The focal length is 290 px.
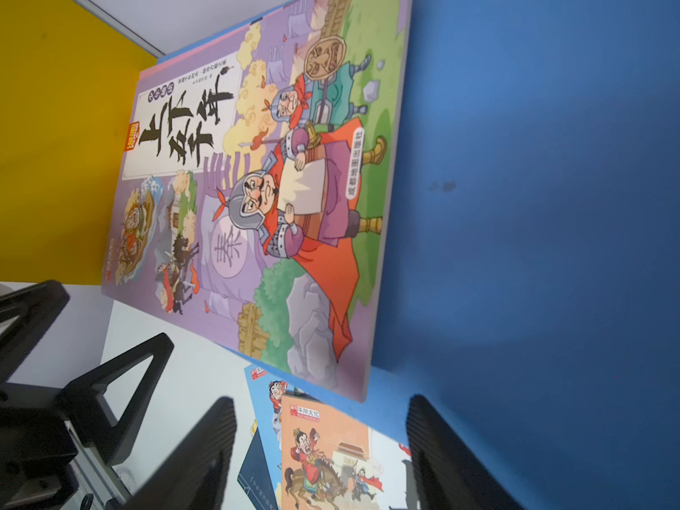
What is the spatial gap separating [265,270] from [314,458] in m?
0.204

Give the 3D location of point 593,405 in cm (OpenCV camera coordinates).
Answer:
(7.2, 4.0, 8.9)

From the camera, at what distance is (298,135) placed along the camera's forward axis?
0.441ft

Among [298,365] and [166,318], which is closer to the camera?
[298,365]

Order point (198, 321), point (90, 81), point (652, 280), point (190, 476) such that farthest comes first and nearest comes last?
1. point (90, 81)
2. point (198, 321)
3. point (652, 280)
4. point (190, 476)

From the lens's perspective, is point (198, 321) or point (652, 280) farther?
point (198, 321)

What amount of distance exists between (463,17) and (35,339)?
0.234 m

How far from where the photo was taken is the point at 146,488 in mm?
58

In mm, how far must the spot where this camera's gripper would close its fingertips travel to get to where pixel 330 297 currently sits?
40

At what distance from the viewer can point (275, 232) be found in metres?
0.136

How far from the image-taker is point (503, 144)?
4.17 inches

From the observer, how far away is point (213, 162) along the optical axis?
6.56 inches

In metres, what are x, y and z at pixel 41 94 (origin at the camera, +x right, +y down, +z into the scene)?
(-0.216, -0.108, 0.187)

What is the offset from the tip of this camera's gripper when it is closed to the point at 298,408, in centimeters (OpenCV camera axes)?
(-3.3, 8.7, 17.5)

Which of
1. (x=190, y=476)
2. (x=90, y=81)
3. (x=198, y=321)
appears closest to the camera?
(x=190, y=476)

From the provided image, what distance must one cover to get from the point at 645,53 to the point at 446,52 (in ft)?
0.192

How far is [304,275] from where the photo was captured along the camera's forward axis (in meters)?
0.125

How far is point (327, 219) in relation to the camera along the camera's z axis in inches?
4.80

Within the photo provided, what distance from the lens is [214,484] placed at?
0.265ft

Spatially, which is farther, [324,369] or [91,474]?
[91,474]

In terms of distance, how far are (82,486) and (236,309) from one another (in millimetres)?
656

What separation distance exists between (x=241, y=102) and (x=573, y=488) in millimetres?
202

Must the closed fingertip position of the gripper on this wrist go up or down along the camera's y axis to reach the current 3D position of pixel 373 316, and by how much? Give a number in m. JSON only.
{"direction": "up", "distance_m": 0.028}

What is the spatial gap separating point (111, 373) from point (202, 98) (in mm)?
203

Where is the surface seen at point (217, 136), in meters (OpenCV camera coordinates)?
(-0.075, -0.067, 0.167)

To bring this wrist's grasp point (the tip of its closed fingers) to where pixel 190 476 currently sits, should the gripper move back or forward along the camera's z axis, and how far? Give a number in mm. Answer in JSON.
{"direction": "back", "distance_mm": 30}

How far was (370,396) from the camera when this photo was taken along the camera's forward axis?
0.391 ft
